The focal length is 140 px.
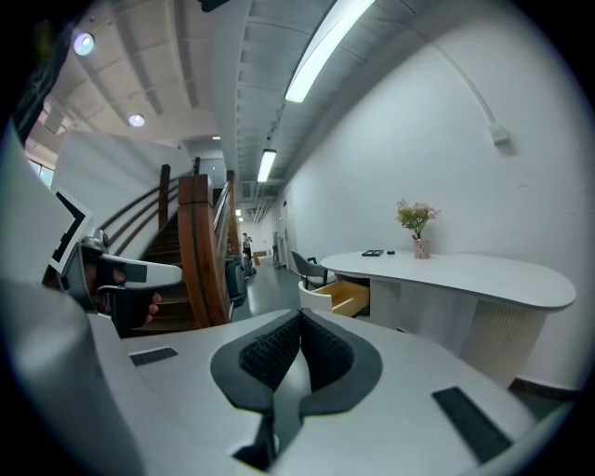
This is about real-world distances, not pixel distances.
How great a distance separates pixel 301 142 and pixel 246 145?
103.4 centimetres

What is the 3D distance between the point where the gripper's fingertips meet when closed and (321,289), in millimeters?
740

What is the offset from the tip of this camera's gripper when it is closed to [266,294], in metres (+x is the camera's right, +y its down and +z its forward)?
(-0.602, 0.978, 2.254)

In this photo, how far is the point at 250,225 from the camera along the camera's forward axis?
4.756 m

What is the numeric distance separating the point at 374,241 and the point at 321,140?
1.608 meters

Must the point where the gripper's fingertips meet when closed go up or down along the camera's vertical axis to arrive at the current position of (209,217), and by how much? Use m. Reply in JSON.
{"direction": "up", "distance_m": 0.154}

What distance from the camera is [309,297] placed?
1.989 feet

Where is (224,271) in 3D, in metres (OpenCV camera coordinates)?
(-1.032, 0.484, 1.744)

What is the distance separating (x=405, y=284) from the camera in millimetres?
430

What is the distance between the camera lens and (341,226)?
1.608 meters

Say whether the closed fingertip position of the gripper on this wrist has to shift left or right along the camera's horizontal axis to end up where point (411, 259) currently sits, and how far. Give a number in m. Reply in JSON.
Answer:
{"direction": "right", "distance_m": 0.607}

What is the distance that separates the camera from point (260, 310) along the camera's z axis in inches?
69.98

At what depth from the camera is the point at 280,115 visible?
1.664m

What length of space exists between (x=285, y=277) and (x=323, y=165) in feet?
8.432

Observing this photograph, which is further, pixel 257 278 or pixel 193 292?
pixel 257 278

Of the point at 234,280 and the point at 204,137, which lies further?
the point at 204,137

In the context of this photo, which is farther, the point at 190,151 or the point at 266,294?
the point at 190,151

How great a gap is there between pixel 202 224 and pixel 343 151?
1.552 m

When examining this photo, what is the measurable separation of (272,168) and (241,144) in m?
1.169

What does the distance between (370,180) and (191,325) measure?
2.219m

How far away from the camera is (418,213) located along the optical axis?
673 millimetres

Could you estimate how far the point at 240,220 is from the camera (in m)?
4.651

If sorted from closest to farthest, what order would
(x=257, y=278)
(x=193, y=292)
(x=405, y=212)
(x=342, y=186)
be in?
(x=193, y=292), (x=405, y=212), (x=342, y=186), (x=257, y=278)

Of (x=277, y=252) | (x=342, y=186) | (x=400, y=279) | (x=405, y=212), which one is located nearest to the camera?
(x=400, y=279)

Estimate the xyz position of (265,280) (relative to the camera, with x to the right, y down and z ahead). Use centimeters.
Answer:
(-83.4, 104.4, 320.0)

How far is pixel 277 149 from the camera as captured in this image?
2533 mm

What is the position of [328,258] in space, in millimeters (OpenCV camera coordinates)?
(198, 160, 974)
